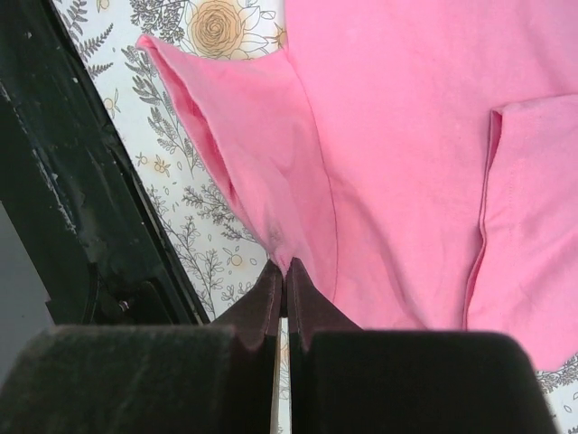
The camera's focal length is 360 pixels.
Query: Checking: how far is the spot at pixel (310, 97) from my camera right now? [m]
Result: The spot at pixel (310, 97) has a depth from the camera of 0.251 meters.
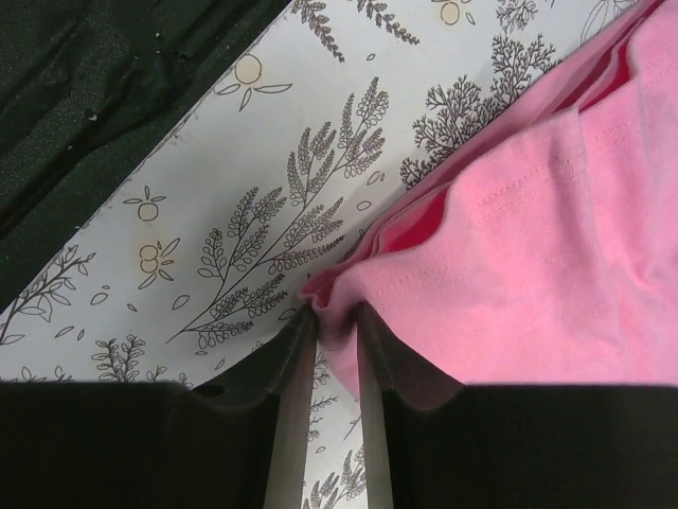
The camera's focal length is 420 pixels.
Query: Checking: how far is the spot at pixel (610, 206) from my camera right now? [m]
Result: The spot at pixel (610, 206) has a depth from the camera of 0.182 meters.
